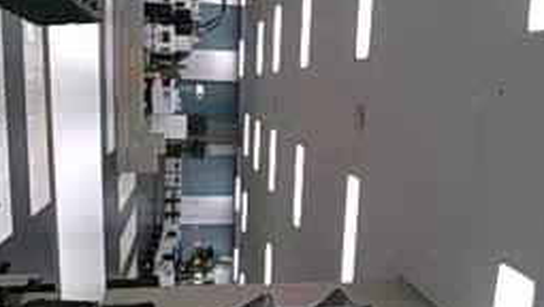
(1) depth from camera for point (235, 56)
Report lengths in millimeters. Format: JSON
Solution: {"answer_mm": 11178}
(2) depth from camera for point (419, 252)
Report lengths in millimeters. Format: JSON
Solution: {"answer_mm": 3321}
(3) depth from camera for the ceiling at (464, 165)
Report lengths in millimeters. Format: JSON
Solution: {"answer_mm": 2787}
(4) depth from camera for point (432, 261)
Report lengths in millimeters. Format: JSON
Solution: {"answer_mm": 3137}
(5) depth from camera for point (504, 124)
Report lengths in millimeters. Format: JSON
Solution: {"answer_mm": 2428}
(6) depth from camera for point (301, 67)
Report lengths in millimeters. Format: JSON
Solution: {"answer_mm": 6949}
